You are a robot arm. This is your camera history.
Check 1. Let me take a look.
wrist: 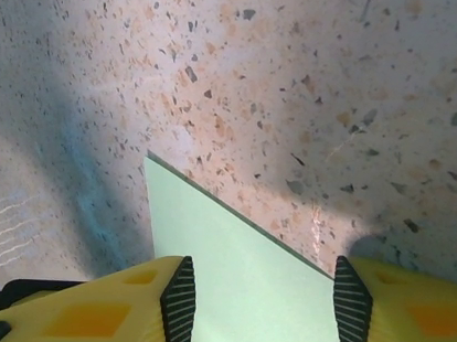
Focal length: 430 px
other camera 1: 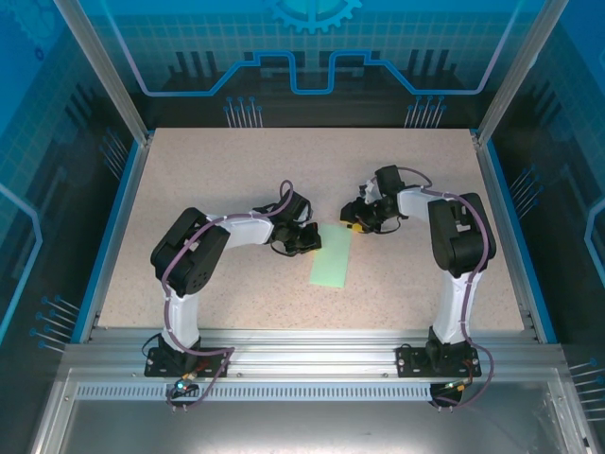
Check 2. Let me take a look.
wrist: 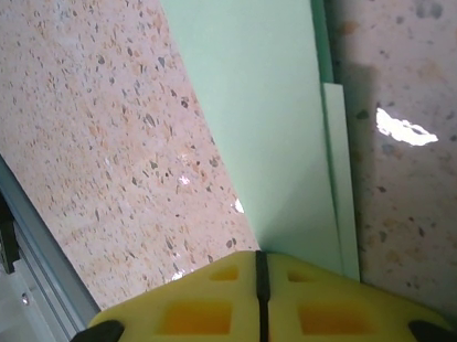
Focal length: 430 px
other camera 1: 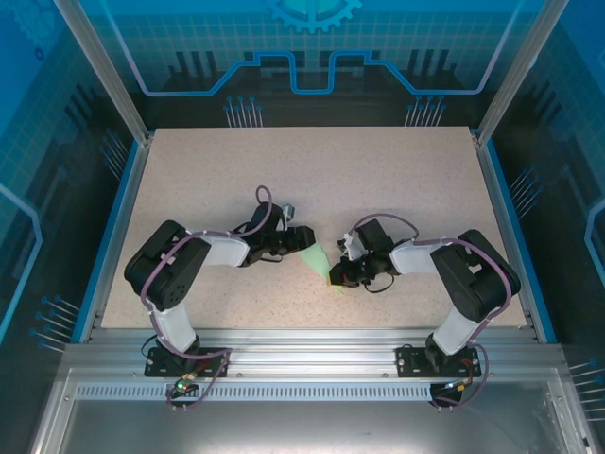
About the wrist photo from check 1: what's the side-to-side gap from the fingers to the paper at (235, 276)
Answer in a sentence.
The sideways correction needed to align the end effector with the paper at (235, 276) is 0.8 cm to the left.
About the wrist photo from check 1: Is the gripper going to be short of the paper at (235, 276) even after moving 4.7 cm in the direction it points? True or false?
false
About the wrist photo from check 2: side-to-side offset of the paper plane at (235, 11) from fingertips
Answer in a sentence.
The left-right offset of the paper plane at (235, 11) with respect to the end effector is 0.6 cm to the left.
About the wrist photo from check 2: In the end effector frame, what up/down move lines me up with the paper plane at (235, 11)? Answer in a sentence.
The up/down move of the end effector in its own frame that lines it up with the paper plane at (235, 11) is 5.4 cm up.
